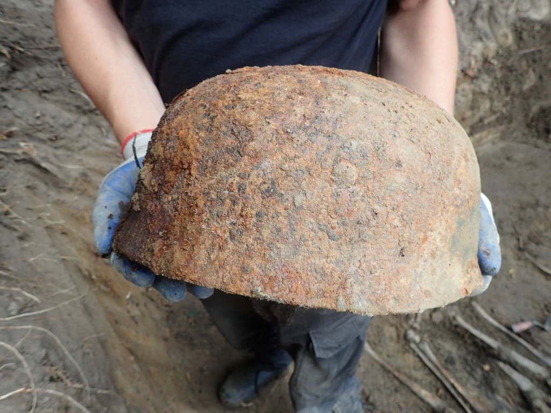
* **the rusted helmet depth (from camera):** 29.1 centimetres
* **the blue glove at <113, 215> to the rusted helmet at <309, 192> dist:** 19.0 centimetres
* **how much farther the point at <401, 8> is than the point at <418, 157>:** 22.1 centimetres
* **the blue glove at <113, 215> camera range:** 39.4 centimetres
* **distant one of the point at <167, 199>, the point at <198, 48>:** The point at <198, 48>
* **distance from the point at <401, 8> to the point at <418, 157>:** 29.6 centimetres
